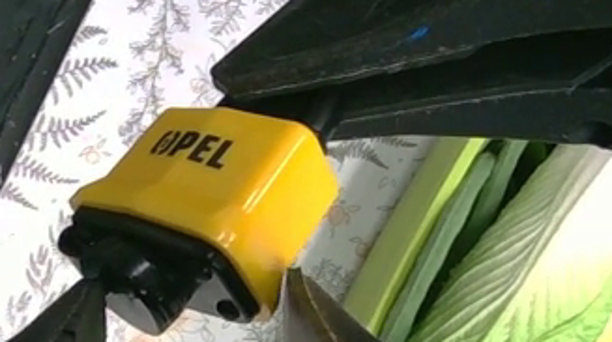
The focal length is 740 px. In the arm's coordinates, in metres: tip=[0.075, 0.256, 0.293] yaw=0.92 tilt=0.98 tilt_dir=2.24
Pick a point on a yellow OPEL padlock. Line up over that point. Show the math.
Yellow OPEL padlock: at (216, 199)
Spot straight below the gripper: (195, 291)
Gap right in the image ≈ 0.000 m
Gap up in the image ≈ 0.019 m
Image right, in the arm's axes = (cos(yaw), sin(yaw)) = (cos(0.92), sin(0.92)) = (0.606, 0.796)
Image up, in the arm's axes = (-sin(yaw), cos(yaw)) = (-0.796, 0.606)
Move = gap right × image right + gap up × image up = 0.000 × (0.606, 0.796) + 0.019 × (-0.796, 0.606) = (-0.015, 0.012) m
Target = tip + move = (0.075, 0.256) + (-0.015, 0.012) = (0.060, 0.268) m
Distance to move = √((-0.015)² + 0.012²) = 0.019 m
Already lined up (within 0.02 m)? 0.019 < 0.02, so yes
